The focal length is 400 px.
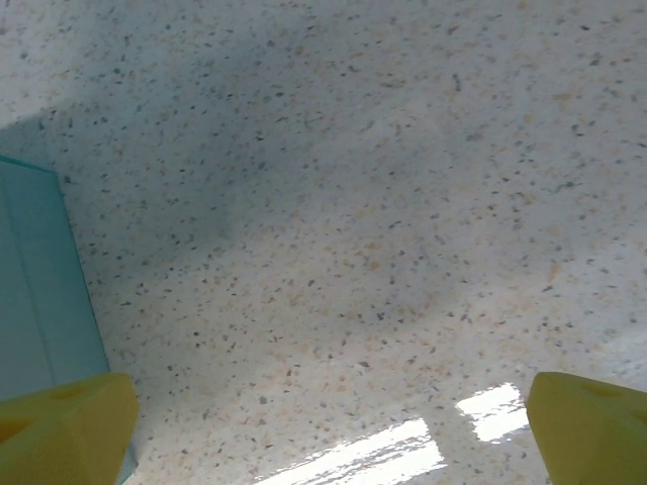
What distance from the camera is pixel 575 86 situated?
169 mm

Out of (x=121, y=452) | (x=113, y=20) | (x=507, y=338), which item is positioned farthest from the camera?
(x=113, y=20)

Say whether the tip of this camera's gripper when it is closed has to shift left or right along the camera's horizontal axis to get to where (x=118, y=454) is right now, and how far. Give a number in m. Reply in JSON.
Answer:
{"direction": "left", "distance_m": 0.048}

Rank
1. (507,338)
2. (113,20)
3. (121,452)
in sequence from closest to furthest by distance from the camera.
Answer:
(121,452), (507,338), (113,20)

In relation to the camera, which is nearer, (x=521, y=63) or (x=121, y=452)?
(x=121, y=452)

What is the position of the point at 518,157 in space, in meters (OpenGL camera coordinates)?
(0.084, 0.039, -0.172)

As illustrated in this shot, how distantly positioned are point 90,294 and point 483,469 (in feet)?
0.66

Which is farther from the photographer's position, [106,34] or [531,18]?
[106,34]

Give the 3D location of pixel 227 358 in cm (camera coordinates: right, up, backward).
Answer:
(-4.5, -5.2, -18.5)

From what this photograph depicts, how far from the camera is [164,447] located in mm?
188

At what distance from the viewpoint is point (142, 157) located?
0.19 m

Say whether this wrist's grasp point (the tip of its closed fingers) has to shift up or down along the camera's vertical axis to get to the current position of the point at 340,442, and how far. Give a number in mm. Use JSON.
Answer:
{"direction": "down", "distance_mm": 54}

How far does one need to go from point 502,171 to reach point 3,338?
8.05 inches

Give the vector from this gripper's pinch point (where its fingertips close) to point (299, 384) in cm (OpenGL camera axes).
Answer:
(-1.3, -2.9, -8.8)

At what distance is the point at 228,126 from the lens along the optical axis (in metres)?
0.19

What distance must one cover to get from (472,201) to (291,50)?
108mm

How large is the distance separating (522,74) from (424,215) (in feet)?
0.25

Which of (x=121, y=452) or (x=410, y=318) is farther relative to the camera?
(x=410, y=318)

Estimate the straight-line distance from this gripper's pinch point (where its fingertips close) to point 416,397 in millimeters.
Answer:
97

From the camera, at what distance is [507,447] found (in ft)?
0.56

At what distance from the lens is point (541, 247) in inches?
6.70

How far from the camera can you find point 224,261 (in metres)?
0.19

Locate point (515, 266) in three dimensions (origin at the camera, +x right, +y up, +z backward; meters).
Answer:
(0.083, -0.009, -0.171)

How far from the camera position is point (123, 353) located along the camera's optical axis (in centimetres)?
19.1

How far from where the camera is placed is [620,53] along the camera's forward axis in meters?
0.17

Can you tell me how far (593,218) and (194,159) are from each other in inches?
7.12

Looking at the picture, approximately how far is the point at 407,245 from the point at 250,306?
78mm
